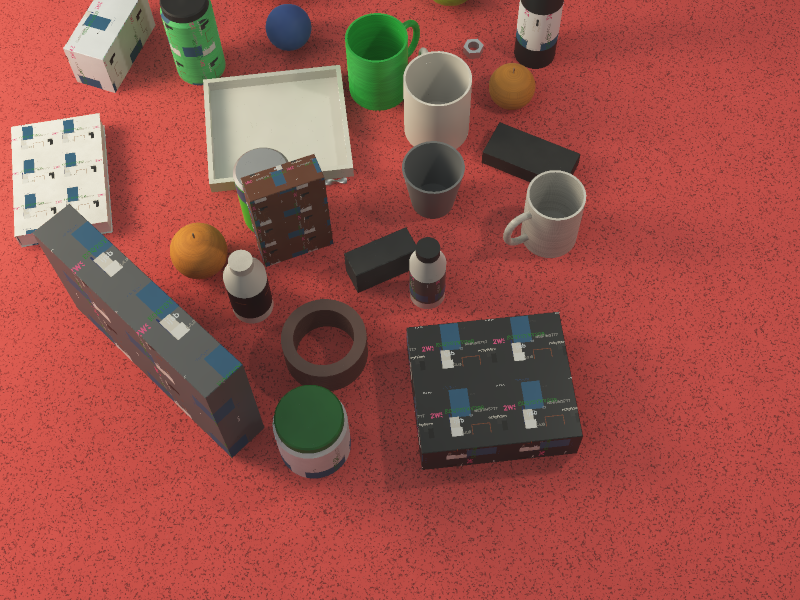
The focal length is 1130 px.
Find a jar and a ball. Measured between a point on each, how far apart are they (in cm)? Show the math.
Jar: pixel (312, 431), depth ≈ 129.1 cm
Ball: pixel (288, 27), depth ≈ 161.3 cm
Difference across the image ≈ 54.2 cm
Depth difference = 161.3 − 129.1 = 32.2 cm
Straight-line distance = √(difference across the image² + depth difference²) = √(54.2² + 32.2²) = 63.0 cm
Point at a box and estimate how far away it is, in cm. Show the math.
Location: (108, 41)
Edges: (80, 21), (137, 55)
Span in pixels = √((137 − 80)² + (55 − 21)²) = 66 px
Real span ≈ 9.5 cm
Depth = focal length × real span / span in pixels = 1130 × 9.5 / 66 = 162.7 cm
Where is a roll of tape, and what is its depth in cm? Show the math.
Location: (322, 318)
Edges: (281, 345), (366, 345)
Span in pixels = 366 − 281 = 85 px
Real span ≈ 10.5 cm
Depth = focal length × real span / span in pixels = 1130 × 10.5 / 85 = 139.6 cm
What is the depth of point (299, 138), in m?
1.592
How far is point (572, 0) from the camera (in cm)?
170.3
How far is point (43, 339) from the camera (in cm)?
145.8
